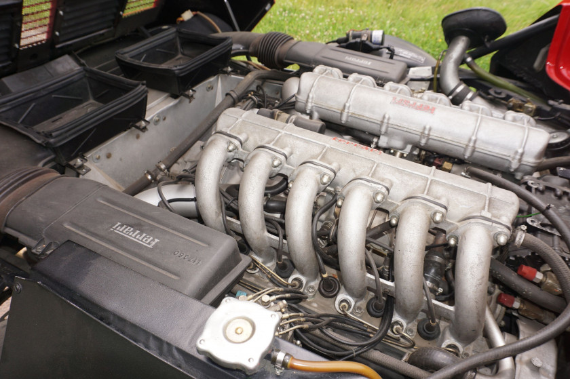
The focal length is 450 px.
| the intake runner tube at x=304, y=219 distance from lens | 620 mm |
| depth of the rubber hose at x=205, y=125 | 852 mm |
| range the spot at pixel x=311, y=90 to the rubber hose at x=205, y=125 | 210 mm |
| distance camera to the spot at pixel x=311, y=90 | 812 mm |
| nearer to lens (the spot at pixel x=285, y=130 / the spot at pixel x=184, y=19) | the spot at pixel x=285, y=130 |
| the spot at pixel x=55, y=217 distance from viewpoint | 596 mm |
